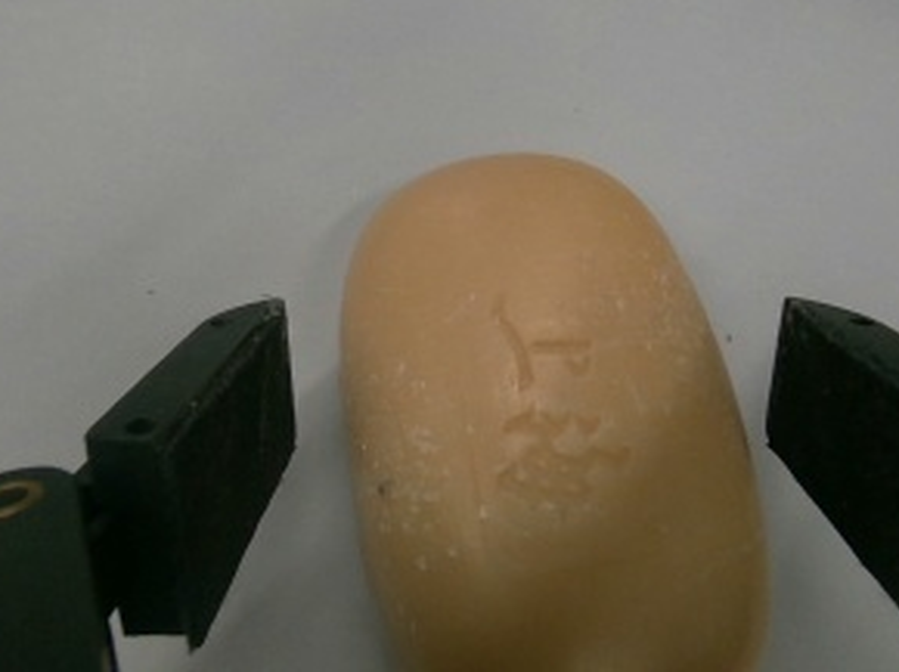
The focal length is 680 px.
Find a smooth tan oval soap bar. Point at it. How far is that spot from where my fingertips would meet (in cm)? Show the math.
Where the fingertips would meet: at (519, 345), depth: about 11.4 cm
Smooth tan oval soap bar: at (559, 503), depth: about 8.5 cm
Forward = object depth - fingertip depth = 8.5 - 11.4 = -2.9 cm
Right of the fingertips: about 0.3 cm
Down from the fingertips: about 1.8 cm
Distance = sqrt(forward^2 + right^2 + down^2) = sqrt((-2.9)^2 + 0.3^2 + 1.8^2) = 3.4 cm
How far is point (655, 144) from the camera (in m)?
0.136
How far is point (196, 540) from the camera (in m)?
0.068
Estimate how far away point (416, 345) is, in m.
0.096
